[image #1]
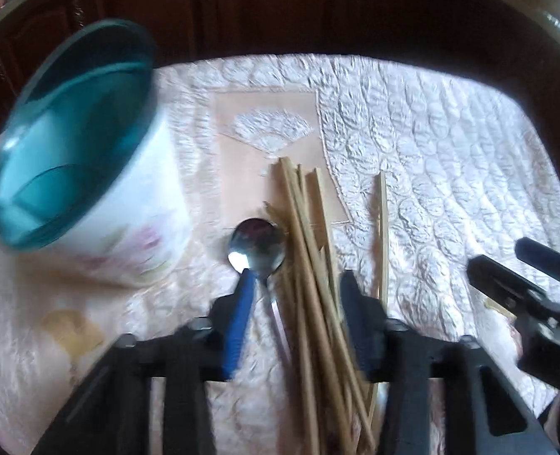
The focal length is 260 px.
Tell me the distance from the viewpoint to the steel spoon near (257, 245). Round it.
17 centimeters
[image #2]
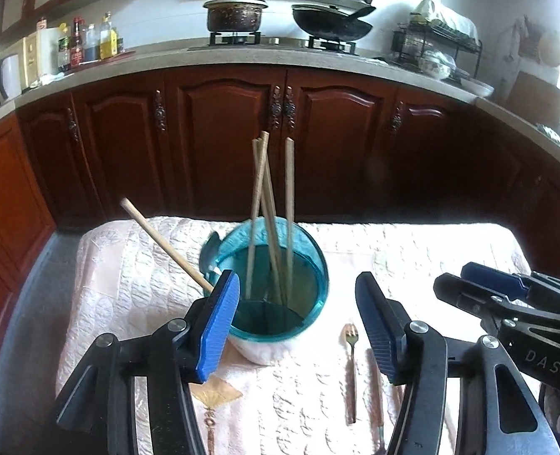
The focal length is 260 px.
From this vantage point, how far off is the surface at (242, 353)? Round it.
27 centimeters
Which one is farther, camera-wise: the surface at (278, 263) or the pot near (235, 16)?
the pot near (235, 16)
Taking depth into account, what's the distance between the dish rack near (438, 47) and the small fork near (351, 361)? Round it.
155 centimeters
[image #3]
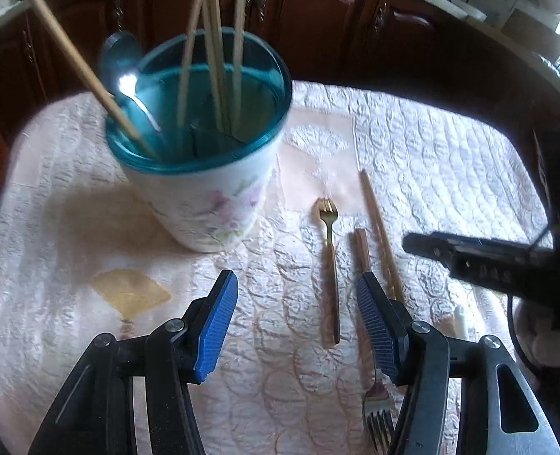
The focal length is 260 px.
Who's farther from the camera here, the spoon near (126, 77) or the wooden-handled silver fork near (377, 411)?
the wooden-handled silver fork
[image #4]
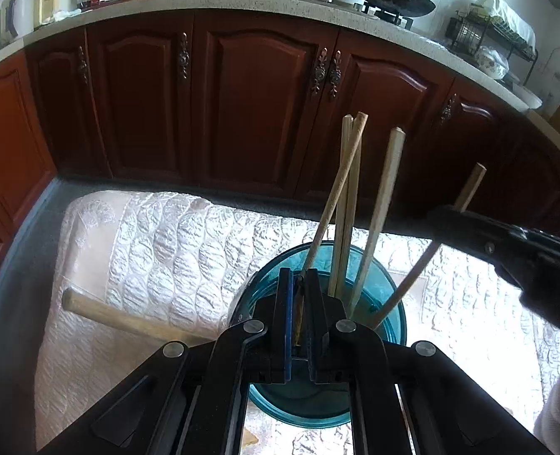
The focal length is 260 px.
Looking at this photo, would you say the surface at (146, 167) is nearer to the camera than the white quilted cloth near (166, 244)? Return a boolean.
false
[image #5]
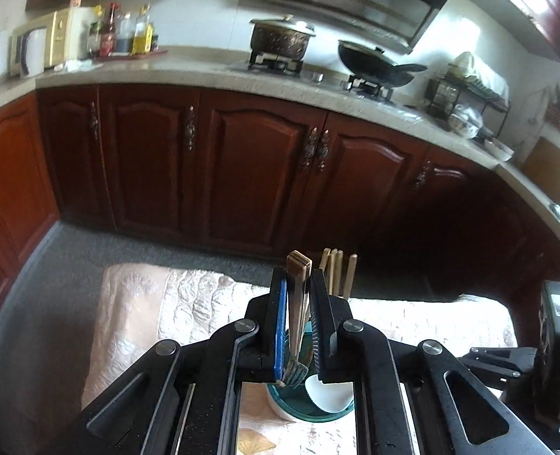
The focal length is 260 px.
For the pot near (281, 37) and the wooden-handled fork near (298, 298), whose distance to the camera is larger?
the pot
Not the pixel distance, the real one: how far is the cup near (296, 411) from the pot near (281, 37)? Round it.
96 centimeters
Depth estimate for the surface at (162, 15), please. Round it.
86 centimeters
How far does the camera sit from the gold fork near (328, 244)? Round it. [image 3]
23 centimeters
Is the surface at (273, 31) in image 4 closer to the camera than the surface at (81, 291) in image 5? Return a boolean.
true
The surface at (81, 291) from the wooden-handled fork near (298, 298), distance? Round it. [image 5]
113 centimeters
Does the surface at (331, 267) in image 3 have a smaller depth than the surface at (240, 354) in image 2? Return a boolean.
true
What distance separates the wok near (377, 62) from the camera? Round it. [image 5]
72 centimeters
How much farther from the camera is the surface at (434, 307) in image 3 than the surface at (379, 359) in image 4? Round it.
14 centimeters
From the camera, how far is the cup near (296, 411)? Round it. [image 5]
22 centimeters
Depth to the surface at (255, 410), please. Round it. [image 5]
29 centimeters
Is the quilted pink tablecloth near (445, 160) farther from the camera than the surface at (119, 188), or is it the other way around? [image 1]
the quilted pink tablecloth near (445, 160)
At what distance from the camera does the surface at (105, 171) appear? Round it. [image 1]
7 centimeters
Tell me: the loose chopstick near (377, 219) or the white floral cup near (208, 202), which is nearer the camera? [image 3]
the white floral cup
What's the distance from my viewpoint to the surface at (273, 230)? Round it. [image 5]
104 centimeters
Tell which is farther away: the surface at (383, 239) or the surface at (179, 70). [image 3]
the surface at (383, 239)
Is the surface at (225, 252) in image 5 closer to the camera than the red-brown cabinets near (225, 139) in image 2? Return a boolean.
false
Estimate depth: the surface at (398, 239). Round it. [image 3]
24 centimeters
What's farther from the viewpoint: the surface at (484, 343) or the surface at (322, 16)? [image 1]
the surface at (322, 16)
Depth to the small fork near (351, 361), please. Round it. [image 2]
29 centimeters
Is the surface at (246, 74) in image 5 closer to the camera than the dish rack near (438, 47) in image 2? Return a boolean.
true
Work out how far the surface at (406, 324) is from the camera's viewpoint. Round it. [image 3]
8 centimeters
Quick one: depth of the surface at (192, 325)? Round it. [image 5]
35 centimeters
